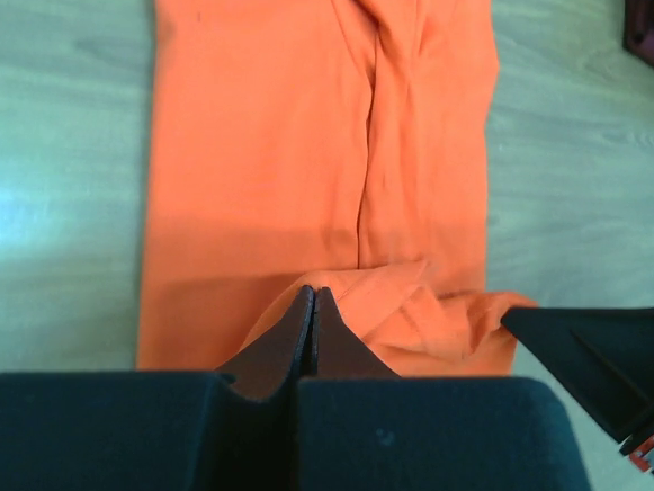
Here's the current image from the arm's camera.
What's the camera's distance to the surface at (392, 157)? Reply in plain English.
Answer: It's roughly 254 mm from the lens.
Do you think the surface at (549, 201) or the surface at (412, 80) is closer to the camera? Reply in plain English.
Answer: The surface at (412, 80) is in front.
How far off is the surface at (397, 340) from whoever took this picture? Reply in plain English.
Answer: Estimated at 229 mm.
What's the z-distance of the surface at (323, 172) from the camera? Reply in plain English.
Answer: About 237 mm.
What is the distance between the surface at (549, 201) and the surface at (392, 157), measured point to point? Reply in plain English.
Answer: Just about 171 mm.
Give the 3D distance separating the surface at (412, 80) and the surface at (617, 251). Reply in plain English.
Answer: Estimated: 282 mm.
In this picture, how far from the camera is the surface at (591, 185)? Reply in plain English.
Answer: Its depth is about 379 mm.
